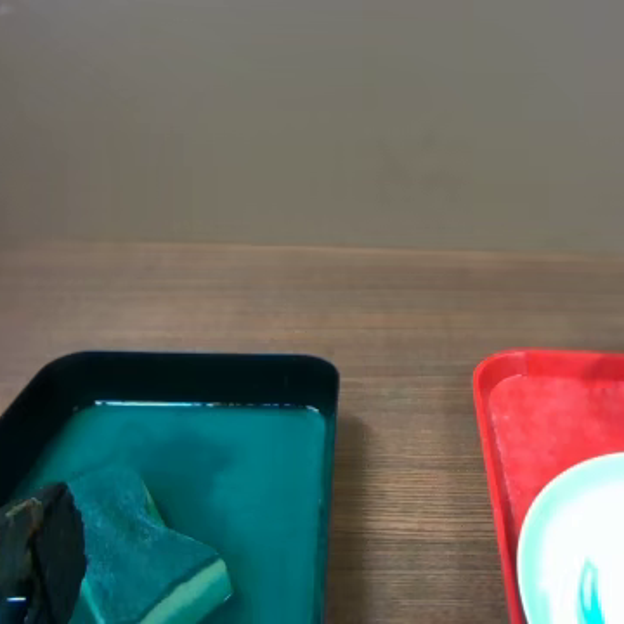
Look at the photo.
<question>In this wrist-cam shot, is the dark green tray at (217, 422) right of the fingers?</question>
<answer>no</answer>
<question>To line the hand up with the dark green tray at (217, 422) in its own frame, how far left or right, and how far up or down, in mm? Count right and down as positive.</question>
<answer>-94, 149</answer>
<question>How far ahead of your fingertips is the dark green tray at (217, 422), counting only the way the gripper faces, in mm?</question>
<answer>223</answer>
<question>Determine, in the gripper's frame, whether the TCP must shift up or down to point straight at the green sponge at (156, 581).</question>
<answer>down</answer>
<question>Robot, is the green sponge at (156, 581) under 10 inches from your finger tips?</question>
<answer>yes</answer>
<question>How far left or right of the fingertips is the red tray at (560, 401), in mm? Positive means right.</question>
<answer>135</answer>
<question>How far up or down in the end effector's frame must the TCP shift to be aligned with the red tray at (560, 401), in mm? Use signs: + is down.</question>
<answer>151</answer>
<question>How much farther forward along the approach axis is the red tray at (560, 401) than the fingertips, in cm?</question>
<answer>25</answer>
